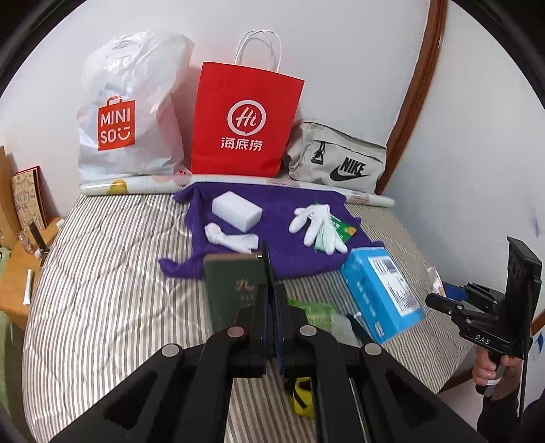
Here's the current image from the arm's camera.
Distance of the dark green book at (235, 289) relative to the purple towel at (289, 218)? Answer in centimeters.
24.7cm
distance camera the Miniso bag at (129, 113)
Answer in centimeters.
26.8cm
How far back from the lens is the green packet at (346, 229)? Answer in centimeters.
42.1cm
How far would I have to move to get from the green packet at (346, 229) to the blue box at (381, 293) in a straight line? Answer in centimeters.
18.1cm
